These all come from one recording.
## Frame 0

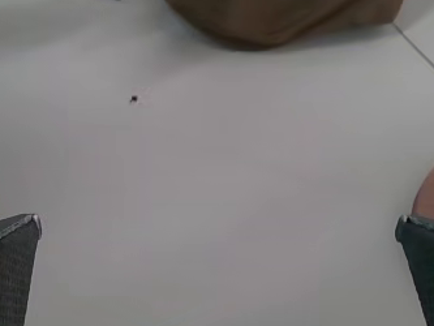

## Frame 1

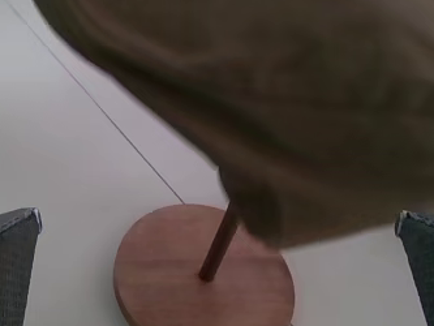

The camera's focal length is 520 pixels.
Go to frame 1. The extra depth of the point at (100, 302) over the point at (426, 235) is 25 cm.
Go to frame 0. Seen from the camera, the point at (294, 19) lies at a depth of 42 cm.
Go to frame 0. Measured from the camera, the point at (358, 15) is 43 cm away.
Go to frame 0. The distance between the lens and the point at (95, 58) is 41 cm.
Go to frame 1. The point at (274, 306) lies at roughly 38 cm from the camera.
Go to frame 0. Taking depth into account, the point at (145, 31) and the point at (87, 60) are 6 cm apart.
